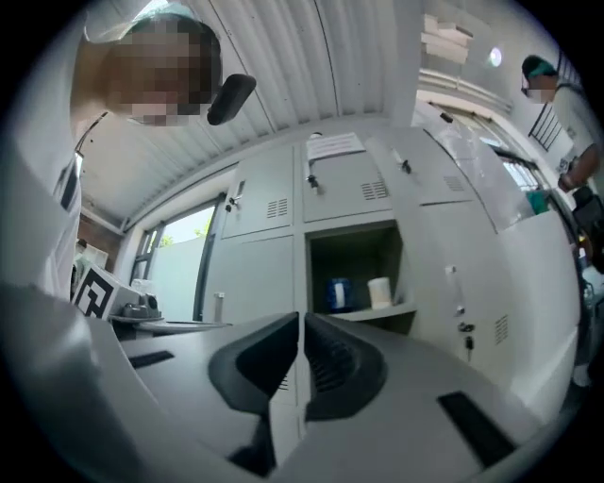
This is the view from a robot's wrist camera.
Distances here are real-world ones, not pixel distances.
dist the spot at [387, 161] to the spot at [435, 225]? A rough figure will do.
Looks like 10 in.
Is it more than 7 in from the camera to the spot at [387, 161]? Yes or no?
Yes
The spot at [205, 132] is how far from the camera? A rough figure will do.
Its depth is about 47 in.
quick q: the spot at [241, 255] under 40 in from the cam? Yes or no?
Yes
How much distance separates the camera from the spot at [435, 225]? A rough figure will do.
Close to 11 in.
How far does the camera sit from the spot at [315, 194]? A rough figure will do.
16 in or so.
Estimate the camera's range to the spot at [202, 159]. A rough figure will do.
Depth: 58 in.
Would you say the spot at [278, 112] lies more than 100 in from where the camera is? Yes or no?
No
